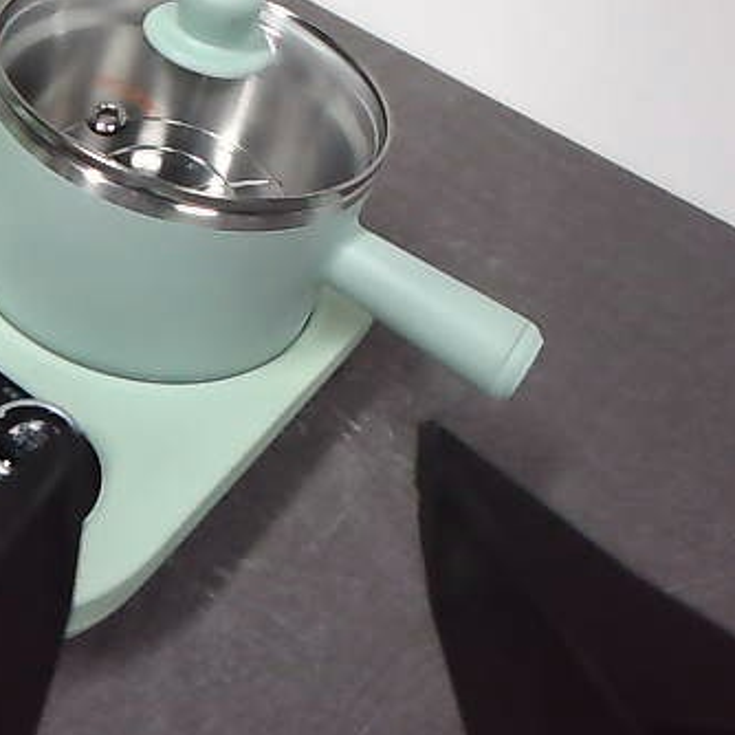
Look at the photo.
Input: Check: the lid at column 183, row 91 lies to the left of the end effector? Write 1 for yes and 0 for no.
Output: 1
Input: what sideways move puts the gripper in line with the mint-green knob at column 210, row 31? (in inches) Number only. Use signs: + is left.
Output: 0.6
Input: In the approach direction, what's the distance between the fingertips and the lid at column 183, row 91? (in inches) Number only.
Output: 11.5
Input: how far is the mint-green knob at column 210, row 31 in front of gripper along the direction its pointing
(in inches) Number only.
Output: 10.1
